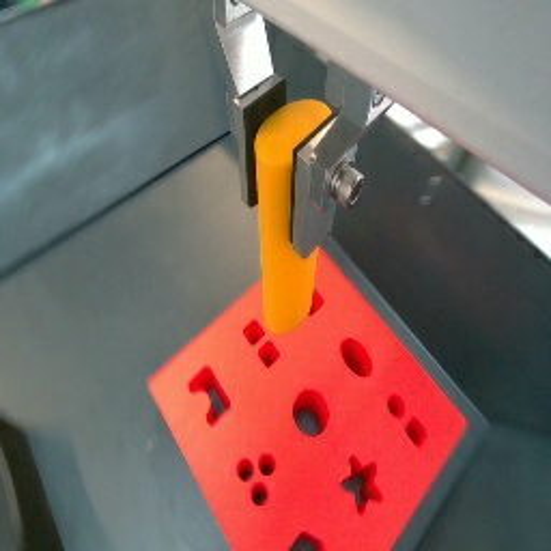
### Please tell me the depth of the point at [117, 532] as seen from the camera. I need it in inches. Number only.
12.8

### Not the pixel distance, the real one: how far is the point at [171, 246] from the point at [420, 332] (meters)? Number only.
0.343

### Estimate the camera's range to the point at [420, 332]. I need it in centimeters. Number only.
42.2

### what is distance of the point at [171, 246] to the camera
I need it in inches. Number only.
18.5

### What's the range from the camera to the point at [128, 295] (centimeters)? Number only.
43.5

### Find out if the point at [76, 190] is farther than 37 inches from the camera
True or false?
false

